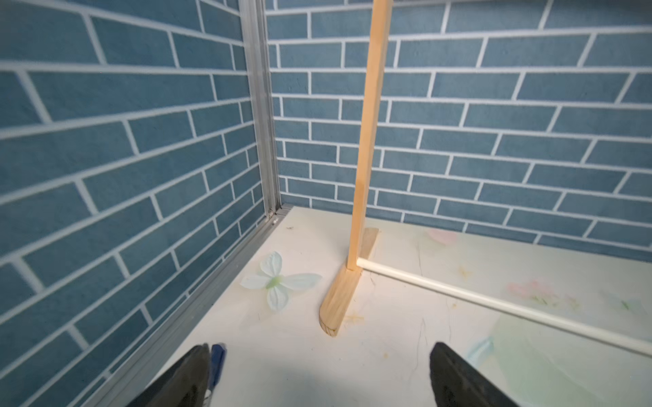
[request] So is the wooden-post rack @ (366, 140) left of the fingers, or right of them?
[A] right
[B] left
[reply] [A] right
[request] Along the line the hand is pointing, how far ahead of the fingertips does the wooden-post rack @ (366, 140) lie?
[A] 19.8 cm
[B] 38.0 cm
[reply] [A] 19.8 cm
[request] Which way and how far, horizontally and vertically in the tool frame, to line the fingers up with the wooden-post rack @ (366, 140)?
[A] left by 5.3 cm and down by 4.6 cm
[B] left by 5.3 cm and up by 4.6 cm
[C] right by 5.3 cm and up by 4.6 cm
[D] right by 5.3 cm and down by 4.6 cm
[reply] [C] right by 5.3 cm and up by 4.6 cm
